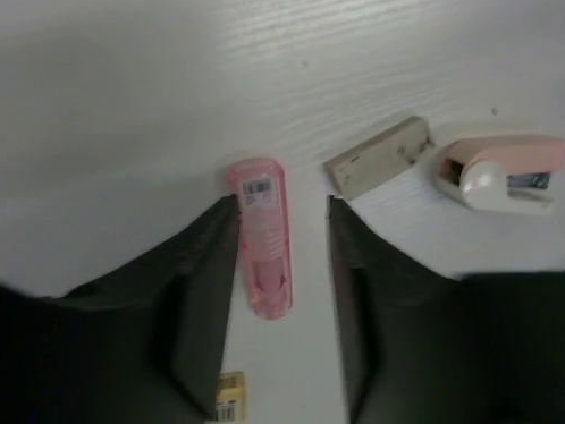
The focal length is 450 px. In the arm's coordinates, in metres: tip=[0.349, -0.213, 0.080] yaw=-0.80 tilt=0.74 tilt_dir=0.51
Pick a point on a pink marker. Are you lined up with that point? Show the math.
Pink marker: at (255, 177)
Going straight down, the gripper lands at: (256, 171)
Gap right in the image: about -0.001 m
Gap up in the image: about -0.004 m
Image right, in the arm's axes = (cos(yaw), sin(yaw)) = (cos(-0.80), sin(-0.80)) = (0.697, -0.717)
Image up, in the arm's axes = (-sin(yaw), cos(yaw)) = (0.717, 0.697)
Move = gap right * image right + gap up * image up = -0.001 * (0.697, -0.717) + (-0.004) * (0.717, 0.697) = (-0.004, -0.002) m
Target = tip + move = (0.349, -0.213) + (-0.004, -0.002) = (0.345, -0.215) m
Distance to move = sqrt((-0.004)^2 + (-0.002)^2) = 0.004 m
Lined up (within 0.02 m)? 0.004 < 0.02, so yes
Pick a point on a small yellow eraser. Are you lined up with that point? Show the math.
Small yellow eraser: at (233, 389)
Going straight down, the gripper lands at: (256, 171)
Gap right in the image: about -0.015 m
Gap up in the image: about -0.119 m
Image right, in the arm's axes = (cos(yaw), sin(yaw)) = (cos(-0.80), sin(-0.80)) = (0.697, -0.717)
Image up, in the arm's axes = (-sin(yaw), cos(yaw)) = (0.717, 0.697)
Move = gap right * image right + gap up * image up = -0.015 * (0.697, -0.717) + (-0.119) * (0.717, 0.697) = (-0.096, -0.072) m
Target = tip + move = (0.349, -0.213) + (-0.096, -0.072) = (0.253, -0.285) m
Distance to move = sqrt((-0.096)^2 + (-0.072)^2) = 0.120 m
Lined up (within 0.02 m)? 0.120 >= 0.02, so no
